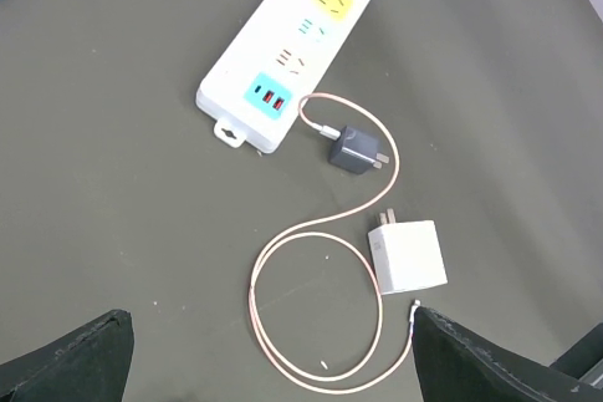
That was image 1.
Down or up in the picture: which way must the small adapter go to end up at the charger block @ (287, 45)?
up
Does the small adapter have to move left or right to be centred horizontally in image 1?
left
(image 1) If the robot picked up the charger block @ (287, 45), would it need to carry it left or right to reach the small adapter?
right
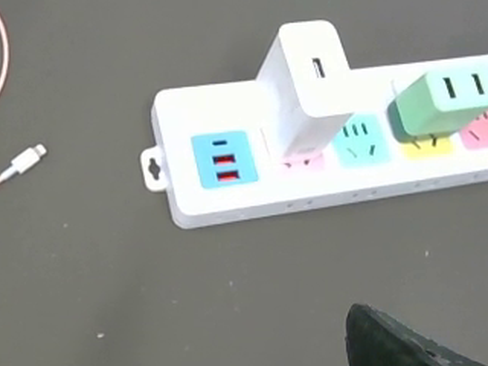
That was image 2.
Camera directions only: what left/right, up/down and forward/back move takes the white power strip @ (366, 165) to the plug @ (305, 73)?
47 millimetres left / 40 millimetres up / 52 millimetres back
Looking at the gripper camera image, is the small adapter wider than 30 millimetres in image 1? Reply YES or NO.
YES
